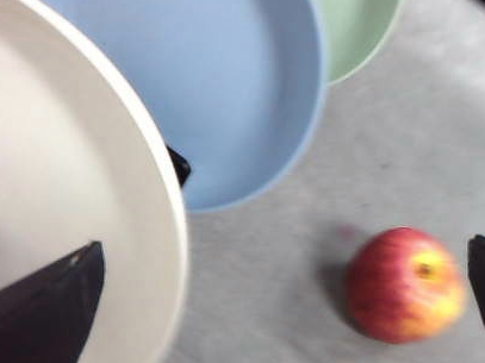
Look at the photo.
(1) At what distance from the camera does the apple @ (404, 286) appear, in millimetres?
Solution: roughly 345 mm
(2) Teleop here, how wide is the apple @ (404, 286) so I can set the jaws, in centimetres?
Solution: roughly 8.0 cm
